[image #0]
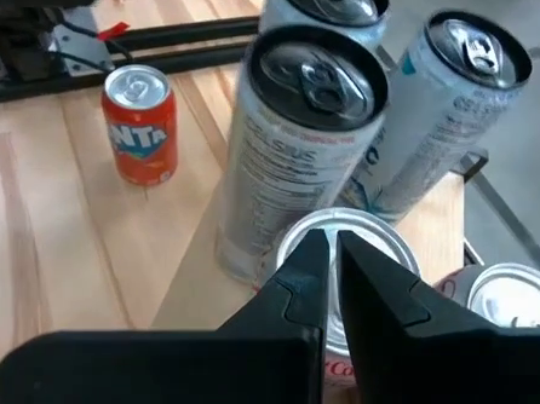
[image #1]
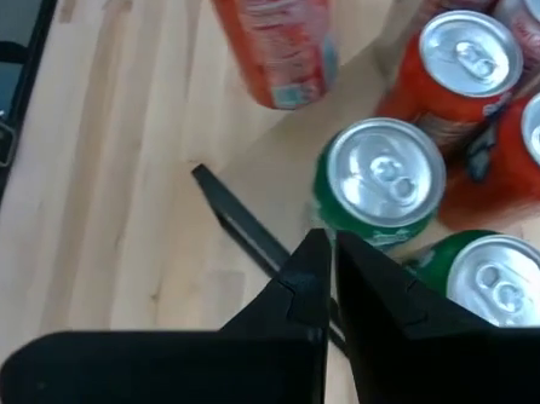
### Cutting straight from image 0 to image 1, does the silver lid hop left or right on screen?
Right.

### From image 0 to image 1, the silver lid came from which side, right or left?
Left.

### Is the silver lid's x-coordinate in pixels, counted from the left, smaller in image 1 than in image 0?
No.

